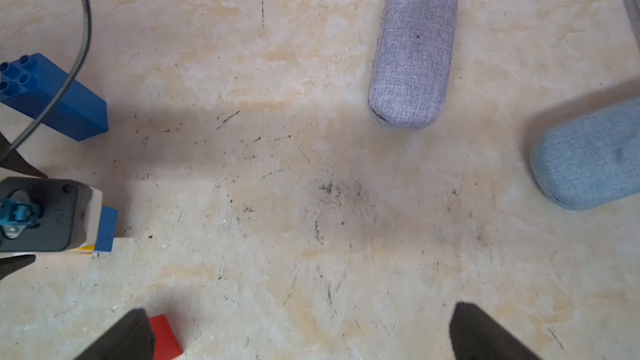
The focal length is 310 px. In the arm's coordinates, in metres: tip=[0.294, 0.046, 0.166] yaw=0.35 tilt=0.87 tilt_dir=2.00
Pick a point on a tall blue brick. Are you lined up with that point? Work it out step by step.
Tall blue brick: pixel (33, 78)
Where the gripper would land, going straight down: (319, 312)
Offset right in the image ≈ -0.214 m
Offset up in the image ≈ 0.152 m
Image right, in the arm's axes = (cos(yaw), sin(yaw)) = (cos(0.35), sin(0.35)) = (0.939, 0.343)
Image up, in the arm's axes = (-sin(yaw), cos(yaw)) = (-0.343, 0.939)
Move = offset right × image right + offset up × image up = -0.214 × (0.939, 0.343) + 0.152 × (-0.343, 0.939) = (-0.253, 0.069) m
Goal = tip + move = (0.294, 0.046) + (-0.253, 0.069) = (0.041, 0.115) m
Distance to move = √((-0.253)² + 0.069²) = 0.262 m
Lined up (within 0.02 m)? 0.262 ≥ 0.02, so no
